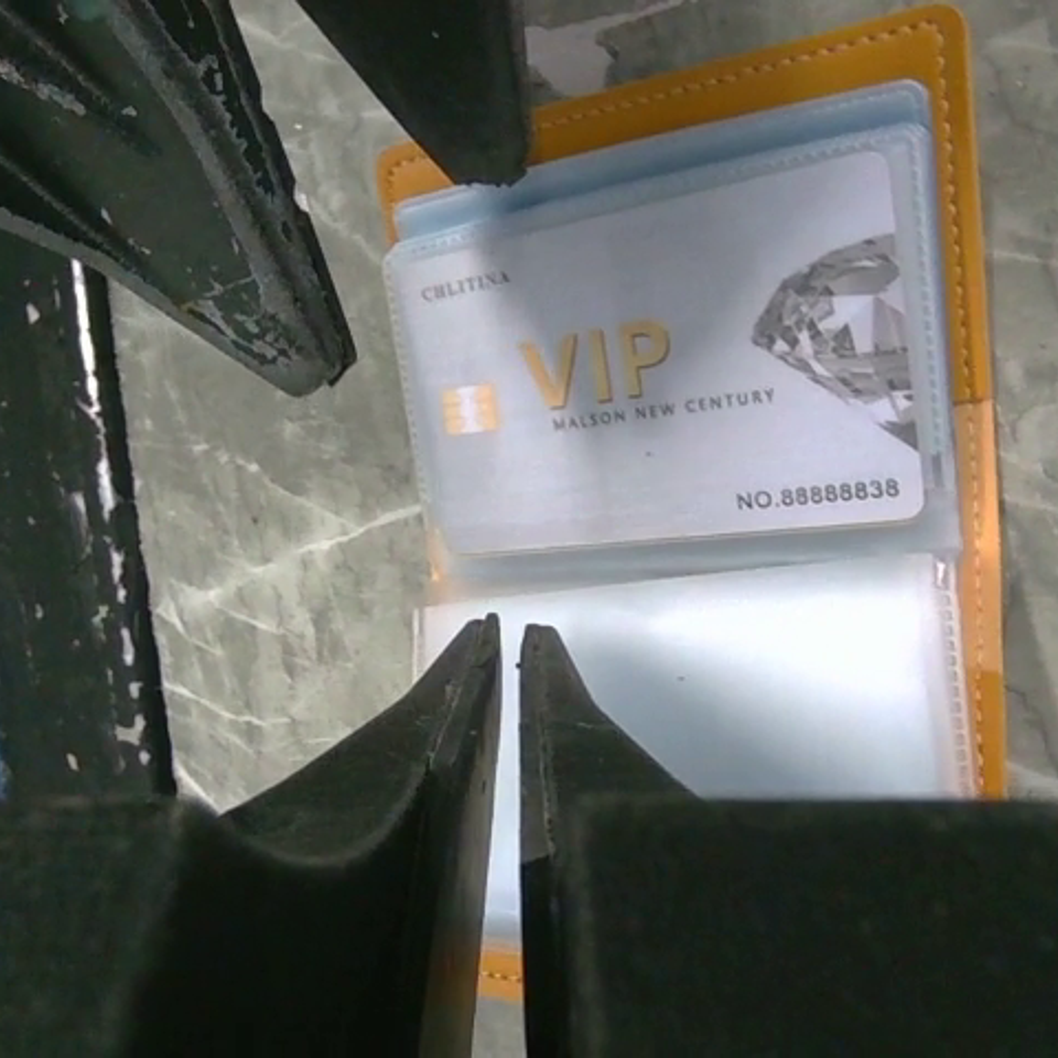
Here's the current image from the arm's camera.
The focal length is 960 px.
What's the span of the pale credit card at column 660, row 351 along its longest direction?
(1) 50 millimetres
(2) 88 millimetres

2

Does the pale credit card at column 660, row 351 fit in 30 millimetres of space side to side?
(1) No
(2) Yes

1

